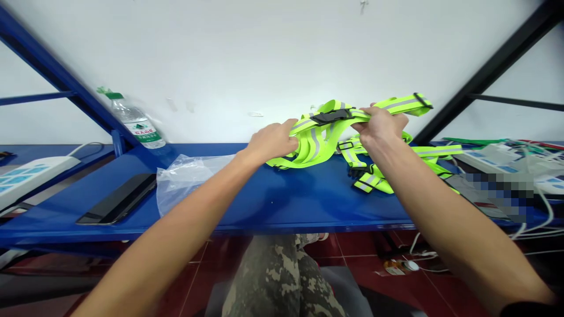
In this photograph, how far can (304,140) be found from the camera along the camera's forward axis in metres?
0.326

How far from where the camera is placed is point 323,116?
0.284 meters

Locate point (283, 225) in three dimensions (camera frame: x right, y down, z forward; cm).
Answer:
(0.4, 25.7, 40.2)

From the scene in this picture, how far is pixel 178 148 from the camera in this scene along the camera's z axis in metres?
0.551

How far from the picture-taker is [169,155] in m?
0.549

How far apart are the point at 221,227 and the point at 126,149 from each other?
53.9 cm

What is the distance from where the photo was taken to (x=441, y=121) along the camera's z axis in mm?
497

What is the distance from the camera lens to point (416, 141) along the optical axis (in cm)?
58.5

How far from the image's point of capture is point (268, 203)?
43.4cm

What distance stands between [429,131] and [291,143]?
62.5cm

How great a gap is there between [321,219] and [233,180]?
1.179 feet

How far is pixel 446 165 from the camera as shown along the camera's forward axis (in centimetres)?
48.1

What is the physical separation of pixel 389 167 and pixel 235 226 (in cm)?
42.3

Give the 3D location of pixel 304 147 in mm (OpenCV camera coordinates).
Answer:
(52, -35, 317)

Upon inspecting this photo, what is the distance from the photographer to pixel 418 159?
20.3 centimetres

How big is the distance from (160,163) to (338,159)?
0.705 m

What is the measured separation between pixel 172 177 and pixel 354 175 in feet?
1.573

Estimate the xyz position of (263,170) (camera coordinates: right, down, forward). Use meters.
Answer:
(-0.062, 0.049, 0.463)
